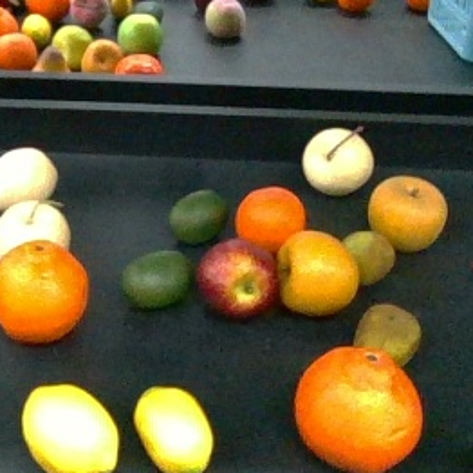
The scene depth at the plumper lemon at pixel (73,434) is 56.5 centimetres.
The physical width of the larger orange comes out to 10.0 centimetres.
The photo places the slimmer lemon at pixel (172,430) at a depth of 57.8 centimetres.
